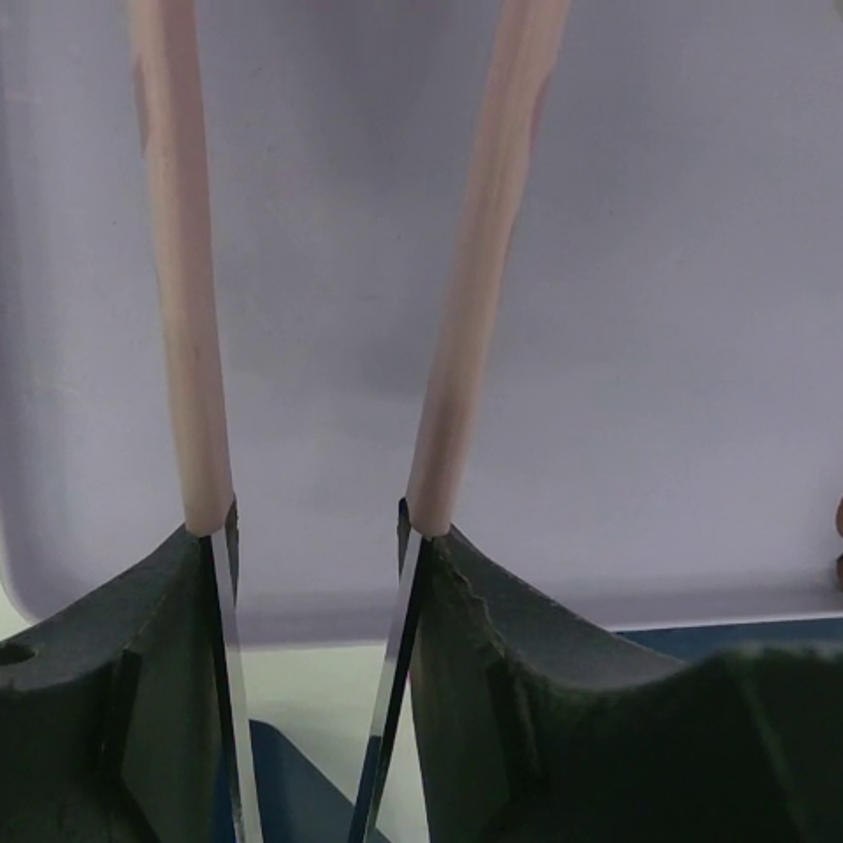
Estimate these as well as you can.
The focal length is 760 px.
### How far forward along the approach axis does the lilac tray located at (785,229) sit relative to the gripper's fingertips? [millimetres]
The lilac tray located at (785,229) lies ahead of the gripper tips, along the gripper axis, by 55 millimetres.

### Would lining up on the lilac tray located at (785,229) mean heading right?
Yes.

